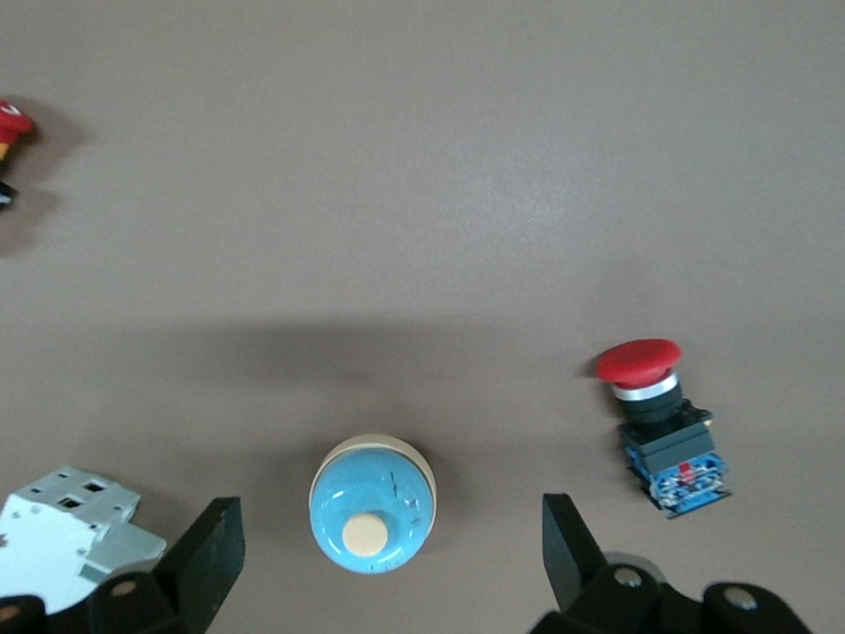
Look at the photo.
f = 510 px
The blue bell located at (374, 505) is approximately 6.0 cm in width.
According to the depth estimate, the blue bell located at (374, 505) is 22.8 cm from the camera.
